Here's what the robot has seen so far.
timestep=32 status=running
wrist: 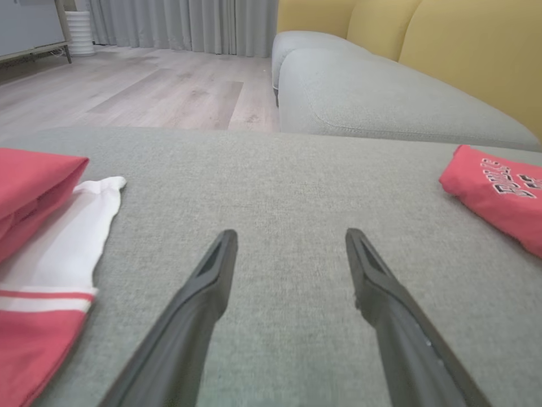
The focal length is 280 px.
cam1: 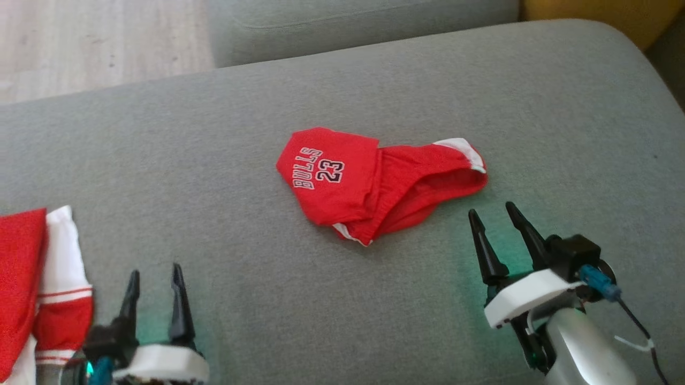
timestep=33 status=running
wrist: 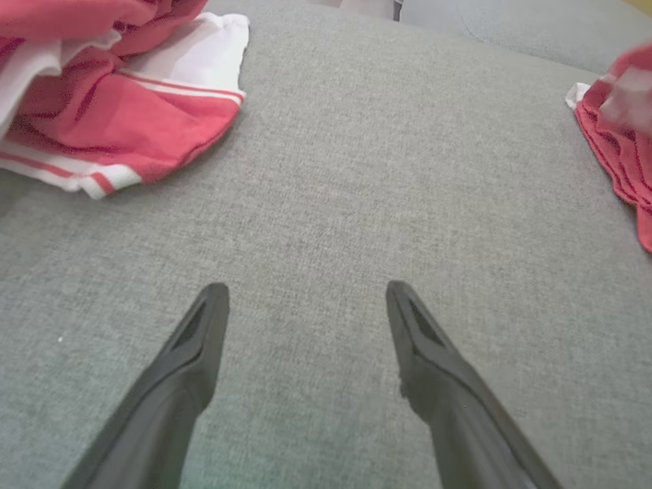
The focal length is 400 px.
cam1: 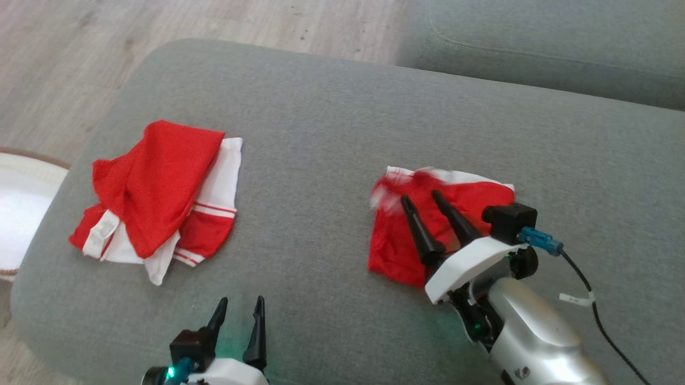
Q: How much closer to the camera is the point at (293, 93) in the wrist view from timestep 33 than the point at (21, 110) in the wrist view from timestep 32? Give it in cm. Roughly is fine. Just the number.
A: 122
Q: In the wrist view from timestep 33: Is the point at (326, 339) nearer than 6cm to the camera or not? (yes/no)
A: No.
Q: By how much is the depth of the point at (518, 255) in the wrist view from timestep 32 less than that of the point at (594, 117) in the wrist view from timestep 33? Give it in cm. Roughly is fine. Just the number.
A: 6
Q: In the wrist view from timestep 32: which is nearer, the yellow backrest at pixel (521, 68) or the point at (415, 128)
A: point at (415, 128)
